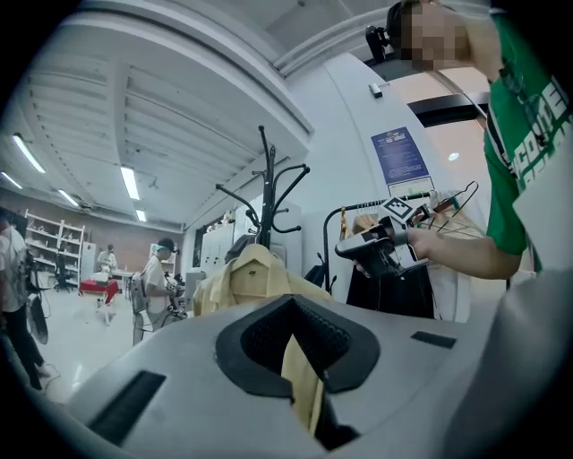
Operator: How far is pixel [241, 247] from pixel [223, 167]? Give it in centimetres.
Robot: approx. 198.9cm
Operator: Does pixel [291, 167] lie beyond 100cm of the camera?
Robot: nope
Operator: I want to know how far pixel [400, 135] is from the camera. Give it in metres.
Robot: approx. 0.710m
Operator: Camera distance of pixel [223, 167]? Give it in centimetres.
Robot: approx. 189.7cm
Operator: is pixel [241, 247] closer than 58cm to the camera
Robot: yep
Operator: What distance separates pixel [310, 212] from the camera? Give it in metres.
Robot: approx. 1.156m
